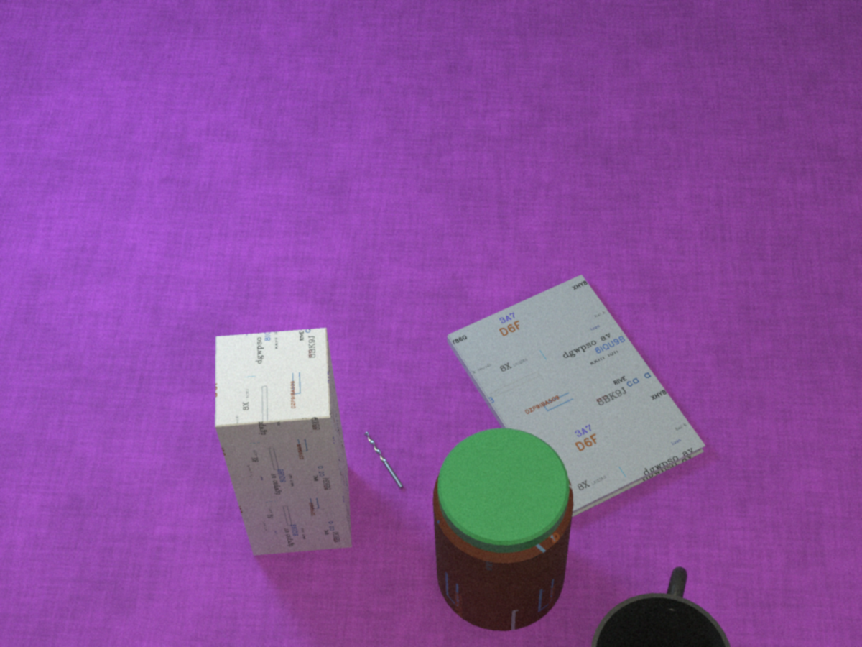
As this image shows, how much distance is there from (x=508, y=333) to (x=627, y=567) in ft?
0.683

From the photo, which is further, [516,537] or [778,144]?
[778,144]

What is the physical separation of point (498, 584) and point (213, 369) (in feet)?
1.038

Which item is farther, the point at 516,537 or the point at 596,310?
the point at 596,310

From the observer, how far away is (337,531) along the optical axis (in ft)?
3.322

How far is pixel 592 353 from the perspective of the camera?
3.642 feet

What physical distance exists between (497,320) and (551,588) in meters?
0.244

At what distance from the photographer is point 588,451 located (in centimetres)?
106.2

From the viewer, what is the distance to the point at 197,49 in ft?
4.318

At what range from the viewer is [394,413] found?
1096mm

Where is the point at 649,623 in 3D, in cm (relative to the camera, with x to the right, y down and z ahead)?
(14.1, 19.4, 93.7)

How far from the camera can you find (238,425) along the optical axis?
2.896 ft

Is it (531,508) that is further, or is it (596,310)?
(596,310)

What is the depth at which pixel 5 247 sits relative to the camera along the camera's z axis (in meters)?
1.195

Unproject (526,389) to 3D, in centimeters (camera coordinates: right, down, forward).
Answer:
(7.2, 5.0, 109.4)

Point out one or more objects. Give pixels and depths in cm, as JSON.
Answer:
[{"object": "box", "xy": [284, 439], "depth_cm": 90.1}, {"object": "book", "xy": [577, 390], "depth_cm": 109.2}]

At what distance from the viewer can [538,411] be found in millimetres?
1083

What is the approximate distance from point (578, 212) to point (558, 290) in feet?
0.292
